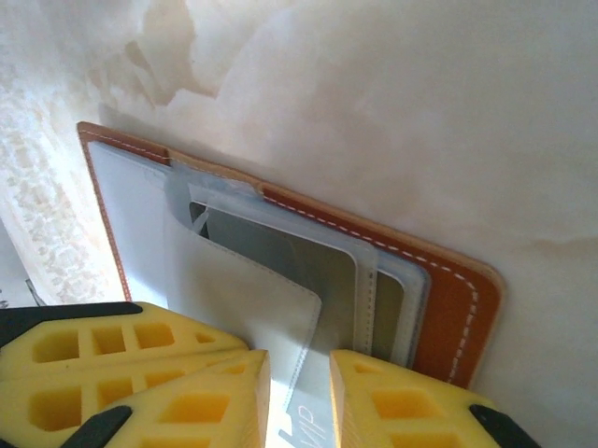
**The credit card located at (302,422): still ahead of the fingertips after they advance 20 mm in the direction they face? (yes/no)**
no

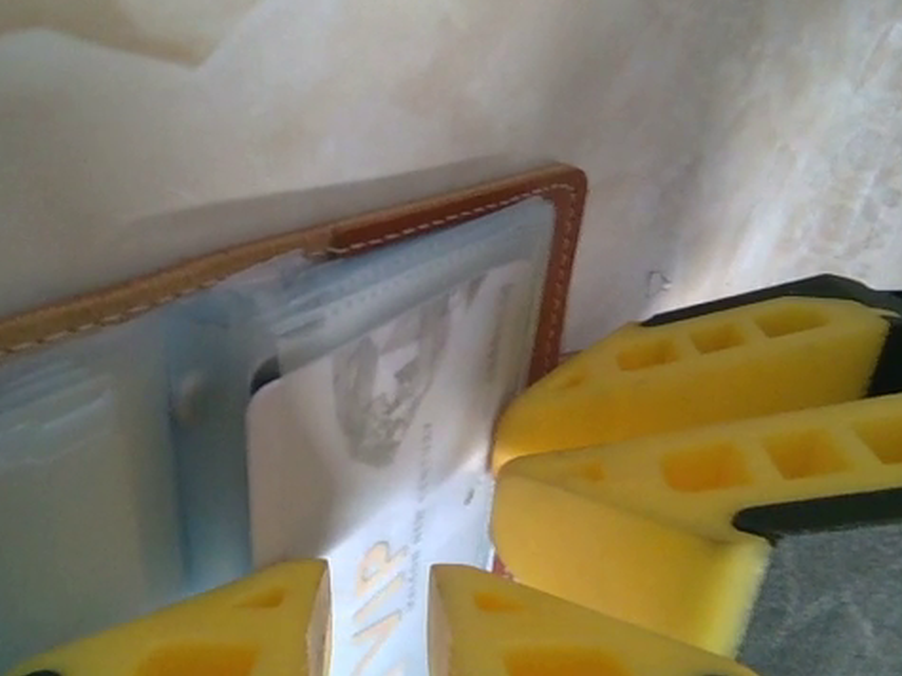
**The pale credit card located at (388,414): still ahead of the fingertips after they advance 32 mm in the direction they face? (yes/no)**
no

